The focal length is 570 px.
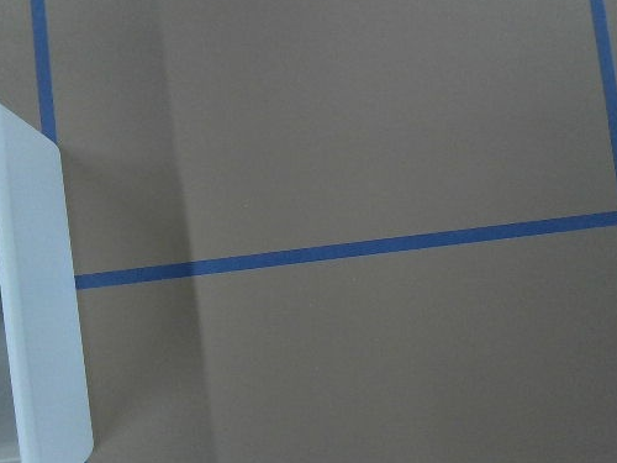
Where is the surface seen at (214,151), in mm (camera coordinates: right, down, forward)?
(-66, -56, 403)

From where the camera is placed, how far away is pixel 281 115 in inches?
15.89

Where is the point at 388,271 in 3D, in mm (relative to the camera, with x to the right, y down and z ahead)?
(55, 27, 396)

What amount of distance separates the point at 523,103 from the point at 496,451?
24.2cm

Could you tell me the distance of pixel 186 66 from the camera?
40.7 centimetres

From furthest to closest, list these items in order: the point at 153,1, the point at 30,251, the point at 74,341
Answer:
the point at 153,1, the point at 74,341, the point at 30,251

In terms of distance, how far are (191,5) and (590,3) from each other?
0.284 meters

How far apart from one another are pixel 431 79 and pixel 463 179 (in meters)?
0.074

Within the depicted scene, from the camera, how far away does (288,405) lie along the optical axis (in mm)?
391

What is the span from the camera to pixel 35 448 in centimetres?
30.4

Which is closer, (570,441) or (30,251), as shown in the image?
(30,251)

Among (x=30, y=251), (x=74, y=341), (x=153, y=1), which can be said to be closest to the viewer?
(x=30, y=251)

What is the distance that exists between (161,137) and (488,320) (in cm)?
26.0

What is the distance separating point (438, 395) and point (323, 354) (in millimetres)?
83

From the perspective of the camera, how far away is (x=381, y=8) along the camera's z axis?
406mm

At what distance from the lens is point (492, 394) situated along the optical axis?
38.9cm

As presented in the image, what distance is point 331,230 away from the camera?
0.398 m

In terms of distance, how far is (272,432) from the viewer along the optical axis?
1.281 feet

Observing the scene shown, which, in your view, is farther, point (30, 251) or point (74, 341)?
point (74, 341)

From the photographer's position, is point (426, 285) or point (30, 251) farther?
point (426, 285)

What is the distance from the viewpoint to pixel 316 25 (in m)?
0.407

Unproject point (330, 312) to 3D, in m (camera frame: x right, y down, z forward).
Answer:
(0.015, 0.056, 0.395)

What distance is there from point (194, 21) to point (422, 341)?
27.5cm
